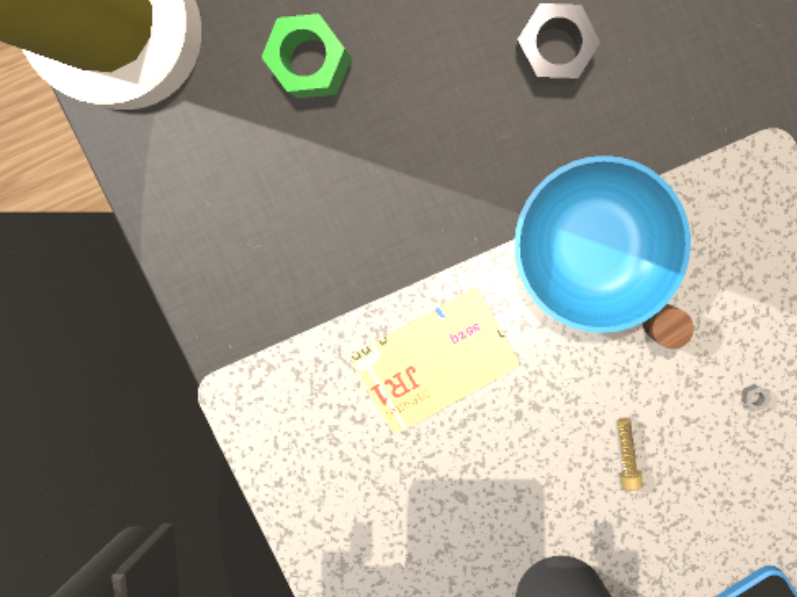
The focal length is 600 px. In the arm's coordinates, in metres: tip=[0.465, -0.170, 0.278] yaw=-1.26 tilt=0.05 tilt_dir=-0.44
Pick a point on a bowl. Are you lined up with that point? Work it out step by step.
Bowl: at (603, 244)
Where the gripper would land: (478, 312)
Offset right in the picture ~ 0.073 m
Offset up in the picture ~ 0.040 m
Picture right, in the arm's axes = (cos(yaw), sin(yaw)) = (cos(-1.26), sin(-1.26)) = (0.306, -0.952)
Picture up, in the arm's axes = (-sin(yaw), cos(yaw)) = (0.952, 0.306)
Move = offset right * picture right + offset up * picture up = 0.073 * (0.306, -0.952) + 0.040 * (0.952, 0.306) = (0.060, -0.057) m
Target = tip + move = (0.465, -0.170) + (0.060, -0.057) = (0.525, -0.227) m
Length of the move = sqrt(0.060**2 + (-0.057)**2) = 0.083 m
Lined up (within 0.02 m)? 0.083 >= 0.02, so no
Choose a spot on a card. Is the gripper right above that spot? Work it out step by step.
Card: at (434, 360)
Where the gripper would land: (478, 312)
Offset right in the picture ~ -0.025 m
Offset up in the picture ~ -0.029 m
Picture right, in the arm's axes = (cos(yaw), sin(yaw)) = (cos(-1.26), sin(-1.26)) = (0.306, -0.952)
Picture up, in the arm's axes = (-sin(yaw), cos(yaw)) = (0.952, 0.306)
Move = offset right * picture right + offset up * picture up = -0.025 * (0.306, -0.952) + (-0.029) * (0.952, 0.306) = (-0.035, 0.015) m
Target = tip + move = (0.465, -0.170) + (-0.035, 0.015) = (0.430, -0.155) m
Length of the move = sqrt((-0.035)**2 + 0.015**2) = 0.038 m
Lined up (within 0.02 m)? 0.038 >= 0.02, so no
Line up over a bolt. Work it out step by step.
Bolt: at (629, 460)
Where the gripper would land: (478, 312)
Offset right in the picture ~ 0.089 m
Offset up in the picture ~ -0.087 m
Picture right, in the arm's axes = (cos(yaw), sin(yaw)) = (cos(-1.26), sin(-1.26)) = (0.306, -0.952)
Picture up, in the arm's axes = (-sin(yaw), cos(yaw)) = (0.952, 0.306)
Move = offset right * picture right + offset up * picture up = 0.089 * (0.306, -0.952) + (-0.087) * (0.952, 0.306) = (-0.056, -0.111) m
Target = tip + move = (0.465, -0.170) + (-0.056, -0.111) = (0.409, -0.281) m
Length of the move = sqrt((-0.056)**2 + (-0.111)**2) = 0.124 m
Lined up to begin with (within 0.02 m)? 0.124 >= 0.02, so no
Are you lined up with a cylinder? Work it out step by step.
Cylinder: at (670, 327)
Where the gripper would land: (478, 312)
Offset right in the picture ~ 0.107 m
Offset up in the picture ~ -0.006 m
Picture right, in the arm's axes = (cos(yaw), sin(yaw)) = (cos(-1.26), sin(-1.26)) = (0.306, -0.952)
Picture up, in the arm's axes = (-sin(yaw), cos(yaw)) = (0.952, 0.306)
Move = offset right * picture right + offset up * picture up = 0.107 * (0.306, -0.952) + (-0.006) * (0.952, 0.306) = (0.027, -0.104) m
Target = tip + move = (0.465, -0.170) + (0.027, -0.104) = (0.492, -0.274) m
Length of the move = sqrt(0.027**2 + (-0.104)**2) = 0.107 m
Lined up (within 0.02 m)? 0.107 >= 0.02, so no
